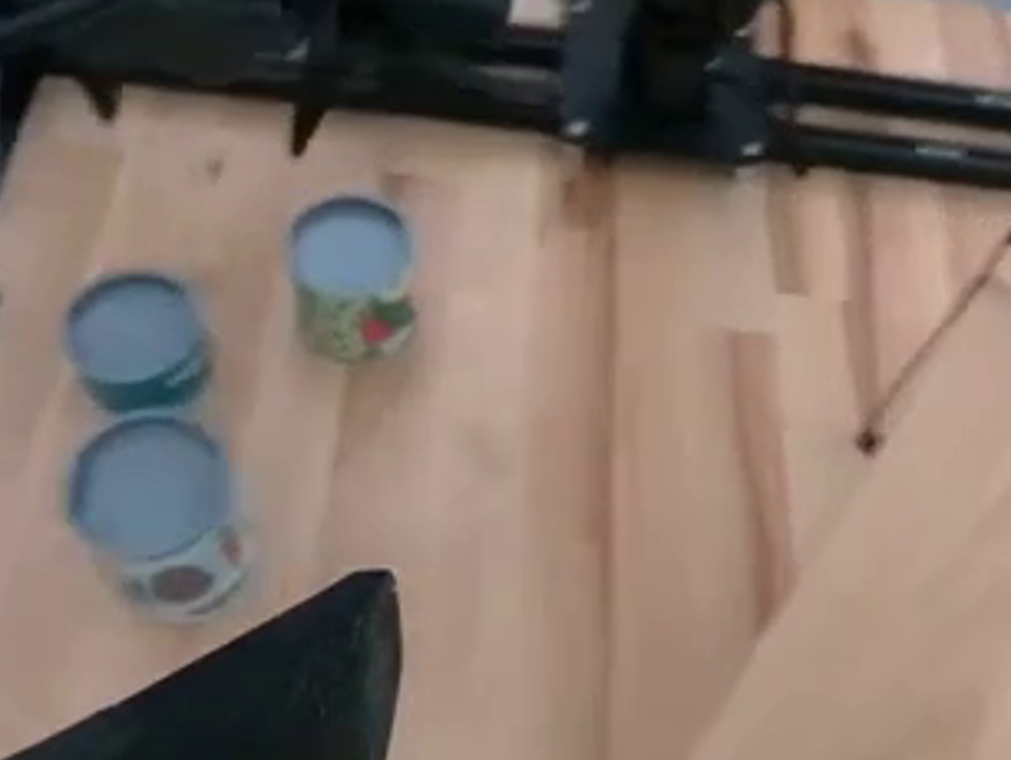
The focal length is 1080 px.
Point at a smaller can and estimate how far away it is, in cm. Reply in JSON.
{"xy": [133, 322], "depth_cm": 51.4}
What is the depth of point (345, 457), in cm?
53.1
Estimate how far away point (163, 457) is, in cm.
43.4
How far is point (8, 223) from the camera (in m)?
0.562
